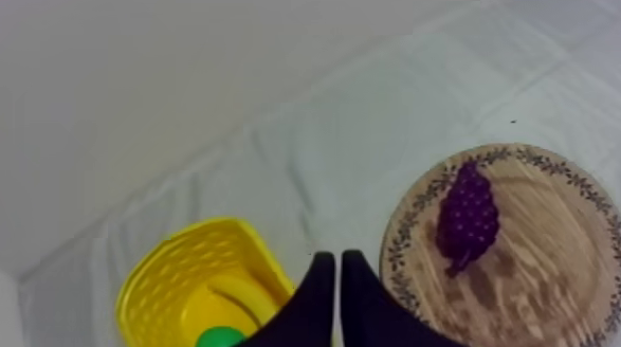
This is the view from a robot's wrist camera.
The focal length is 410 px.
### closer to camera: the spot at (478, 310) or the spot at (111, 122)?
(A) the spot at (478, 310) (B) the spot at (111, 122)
(A) the spot at (478, 310)

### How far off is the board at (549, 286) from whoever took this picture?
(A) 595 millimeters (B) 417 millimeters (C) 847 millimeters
(B) 417 millimeters

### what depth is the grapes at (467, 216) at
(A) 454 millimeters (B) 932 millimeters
(A) 454 millimeters

